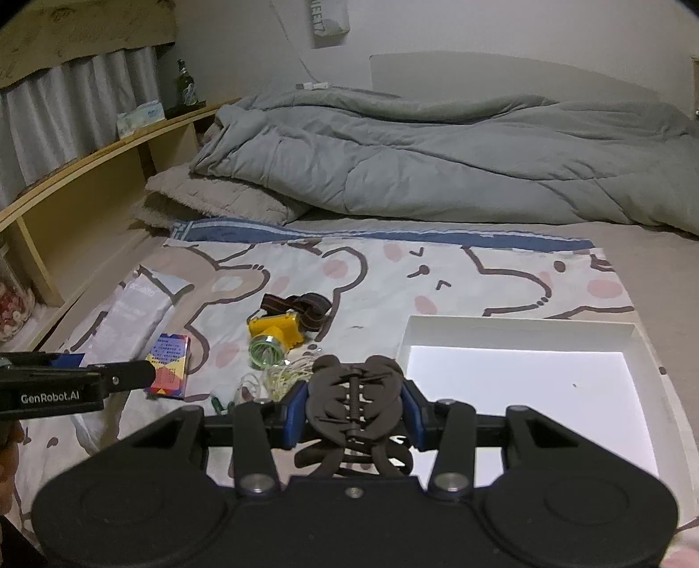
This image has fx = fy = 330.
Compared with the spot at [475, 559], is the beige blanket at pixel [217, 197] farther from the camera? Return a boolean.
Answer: true
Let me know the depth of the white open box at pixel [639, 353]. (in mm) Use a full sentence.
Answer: Looking through the camera, the white open box at pixel [639, 353] is about 289 mm away.
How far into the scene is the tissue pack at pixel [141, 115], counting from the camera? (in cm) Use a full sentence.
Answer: The tissue pack at pixel [141, 115] appears at a camera distance of 86.6 cm.
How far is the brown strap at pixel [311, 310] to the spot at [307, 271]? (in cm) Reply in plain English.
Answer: Straight-line distance, the brown strap at pixel [311, 310] to the spot at [307, 271]: 14.8 cm.
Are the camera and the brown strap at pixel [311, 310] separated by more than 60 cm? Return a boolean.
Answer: false
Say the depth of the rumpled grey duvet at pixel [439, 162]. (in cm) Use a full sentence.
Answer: The rumpled grey duvet at pixel [439, 162] has a depth from the camera of 72.7 cm.
